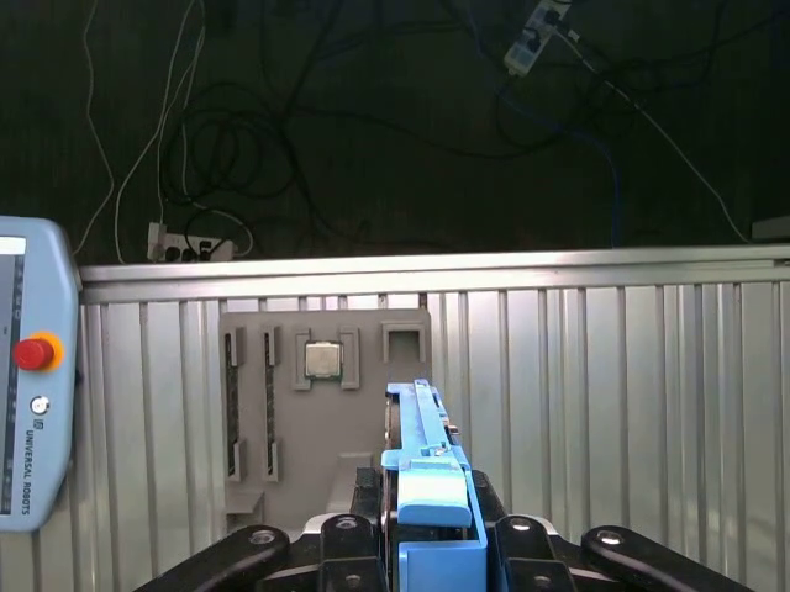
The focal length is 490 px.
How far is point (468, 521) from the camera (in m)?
0.11
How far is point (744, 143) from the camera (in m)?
1.34
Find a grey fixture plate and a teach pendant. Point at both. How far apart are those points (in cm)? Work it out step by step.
Grey fixture plate: at (261, 421), depth ≈ 47.5 cm
Teach pendant: at (31, 395), depth ≈ 44.9 cm
Difference across the image ≈ 21.0 cm
Depth difference = 47.5 − 44.9 = 2.6 cm
Straight-line distance = √(difference across the image² + depth difference²) = √(21.0² + 2.6²) = 21.2 cm
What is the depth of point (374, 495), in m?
0.13
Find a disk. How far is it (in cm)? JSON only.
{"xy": [420, 426], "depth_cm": 17.5}
